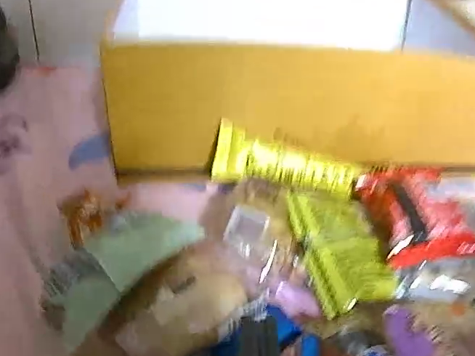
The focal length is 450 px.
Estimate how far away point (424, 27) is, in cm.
44.7
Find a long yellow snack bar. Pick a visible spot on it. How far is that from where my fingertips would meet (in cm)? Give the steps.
Where the fingertips would meet: at (253, 333), depth ≈ 13.1 cm
Long yellow snack bar: at (240, 158), depth ≈ 30.3 cm
Forward = object depth - fingertip depth = 30.3 - 13.1 = 17.2 cm
Right of the fingertips ≈ -0.9 cm
Down from the fingertips ≈ -7.5 cm
Total distance = √(forward² + right² + down²) = √(17.2² + (-0.9)² + (-7.5)²) = 18.8 cm
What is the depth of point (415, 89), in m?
0.300
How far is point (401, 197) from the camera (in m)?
0.274
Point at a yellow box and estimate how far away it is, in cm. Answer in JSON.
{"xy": [325, 59], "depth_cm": 27.7}
